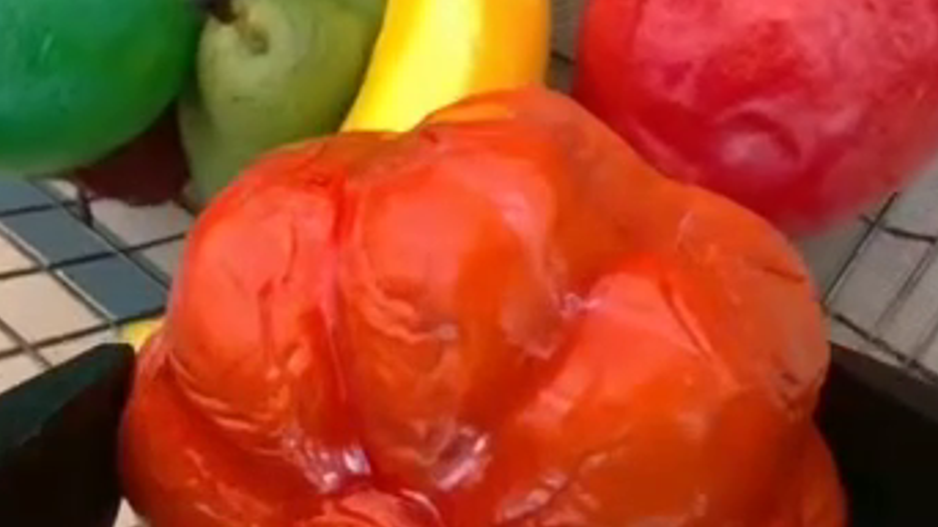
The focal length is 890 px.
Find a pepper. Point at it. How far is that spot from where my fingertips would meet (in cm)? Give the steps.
Where the fingertips would meet: pixel (460, 377), depth ≈ 10.9 cm
Pepper: pixel (495, 399), depth ≈ 7.9 cm
Forward = object depth - fingertip depth = 7.9 - 10.9 = -3.0 cm
Right of the fingertips ≈ 0.0 cm
Down from the fingertips ≈ -0.3 cm
Total distance = √(forward² + right² + down²) = √((-3.0)² + 0.0² + (-0.3)²) = 3.0 cm
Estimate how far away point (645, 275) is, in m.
0.08
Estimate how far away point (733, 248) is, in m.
0.09
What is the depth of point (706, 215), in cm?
9.1
